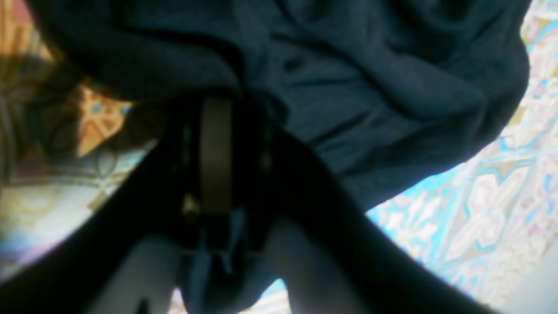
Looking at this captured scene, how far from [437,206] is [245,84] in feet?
0.59

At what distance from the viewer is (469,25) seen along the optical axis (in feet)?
0.51

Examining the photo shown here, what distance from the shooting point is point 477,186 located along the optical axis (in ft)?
0.88

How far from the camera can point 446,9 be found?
0.15m

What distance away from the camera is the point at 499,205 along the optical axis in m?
0.30

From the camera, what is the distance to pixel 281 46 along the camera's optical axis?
122 millimetres

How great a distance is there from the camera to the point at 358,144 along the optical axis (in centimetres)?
15.9

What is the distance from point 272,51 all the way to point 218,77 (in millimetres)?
23

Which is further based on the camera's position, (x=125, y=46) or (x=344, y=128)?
(x=344, y=128)

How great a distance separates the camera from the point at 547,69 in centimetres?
26.0

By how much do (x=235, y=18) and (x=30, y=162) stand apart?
7.3 centimetres

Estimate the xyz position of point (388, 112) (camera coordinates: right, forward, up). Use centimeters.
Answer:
(4.3, 15.9, 1.9)

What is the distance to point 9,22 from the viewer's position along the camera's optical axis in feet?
0.28

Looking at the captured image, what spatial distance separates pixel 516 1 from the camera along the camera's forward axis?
174 millimetres

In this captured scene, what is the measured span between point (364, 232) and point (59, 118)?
8.9 cm

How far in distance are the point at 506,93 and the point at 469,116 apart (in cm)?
3.1

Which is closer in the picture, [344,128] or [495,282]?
[344,128]

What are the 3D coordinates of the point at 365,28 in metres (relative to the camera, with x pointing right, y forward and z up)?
(0.028, 0.130, 0.044)

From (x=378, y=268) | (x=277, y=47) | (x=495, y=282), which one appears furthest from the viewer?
(x=495, y=282)

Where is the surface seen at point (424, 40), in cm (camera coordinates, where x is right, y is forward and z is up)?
(5.6, 15.4, 4.6)

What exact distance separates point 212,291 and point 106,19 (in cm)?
9.3

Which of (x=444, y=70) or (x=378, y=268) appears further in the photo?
(x=444, y=70)

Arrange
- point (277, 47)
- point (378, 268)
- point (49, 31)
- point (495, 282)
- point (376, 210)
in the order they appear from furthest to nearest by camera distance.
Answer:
point (495, 282) → point (376, 210) → point (277, 47) → point (49, 31) → point (378, 268)
